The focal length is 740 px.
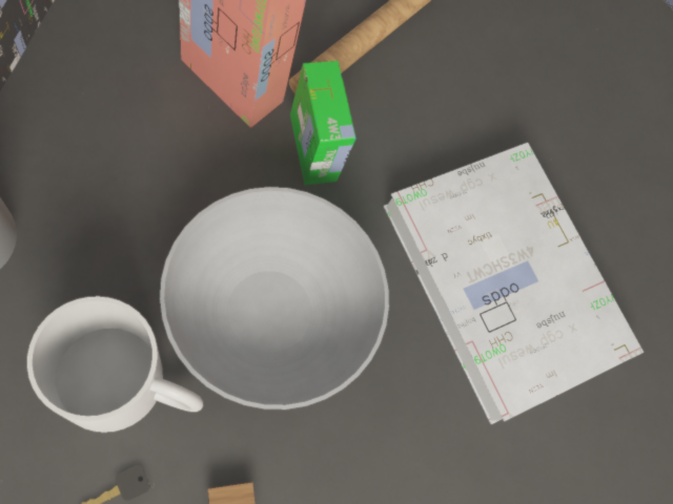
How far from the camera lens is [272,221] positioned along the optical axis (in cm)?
61.1

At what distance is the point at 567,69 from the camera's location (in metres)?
0.749

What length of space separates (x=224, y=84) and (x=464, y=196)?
0.757 ft

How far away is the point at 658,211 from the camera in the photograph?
717mm

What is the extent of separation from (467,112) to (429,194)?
0.379 feet

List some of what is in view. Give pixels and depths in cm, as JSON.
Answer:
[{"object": "mug", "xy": [101, 365], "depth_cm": 57.7}, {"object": "book", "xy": [510, 281], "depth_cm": 63.5}, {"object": "key", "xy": [125, 485], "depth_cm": 55.5}]

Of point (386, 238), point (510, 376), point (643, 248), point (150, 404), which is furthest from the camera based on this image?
point (643, 248)

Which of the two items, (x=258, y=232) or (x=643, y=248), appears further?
(x=643, y=248)

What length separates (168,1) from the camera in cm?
69.2

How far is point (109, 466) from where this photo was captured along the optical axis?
1.836 ft

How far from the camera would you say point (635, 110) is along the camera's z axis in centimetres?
74.9

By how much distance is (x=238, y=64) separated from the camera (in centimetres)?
59.6

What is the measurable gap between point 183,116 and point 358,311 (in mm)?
236

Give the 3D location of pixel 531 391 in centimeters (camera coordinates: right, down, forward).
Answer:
(15.9, 11.4, 60.8)

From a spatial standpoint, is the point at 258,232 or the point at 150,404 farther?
the point at 258,232

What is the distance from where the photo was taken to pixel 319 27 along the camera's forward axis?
712 mm

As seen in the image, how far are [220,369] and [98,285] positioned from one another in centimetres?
12.4

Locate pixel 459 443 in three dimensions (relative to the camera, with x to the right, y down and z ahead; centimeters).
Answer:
(10.1, 15.8, 61.3)
